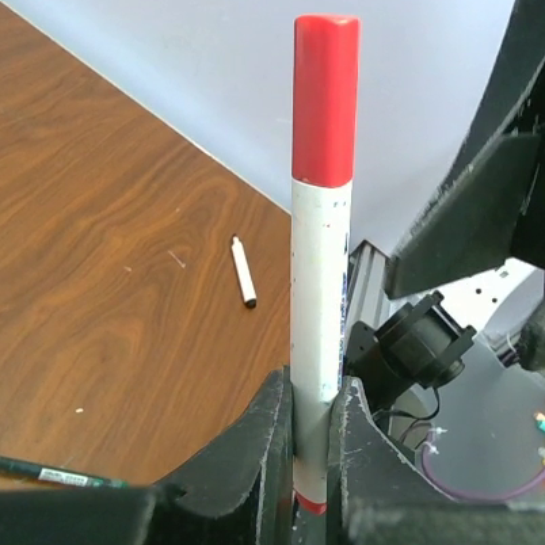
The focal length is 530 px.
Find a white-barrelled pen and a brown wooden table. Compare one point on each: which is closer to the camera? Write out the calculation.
White-barrelled pen: pixel (320, 281), depth: about 11.1 cm
Brown wooden table: pixel (64, 241), depth: about 49.0 cm
Compare the depths: 11.1 < 49.0
Closer: white-barrelled pen
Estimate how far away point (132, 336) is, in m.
0.470
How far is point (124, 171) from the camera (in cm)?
60.4
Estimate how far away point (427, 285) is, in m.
0.169
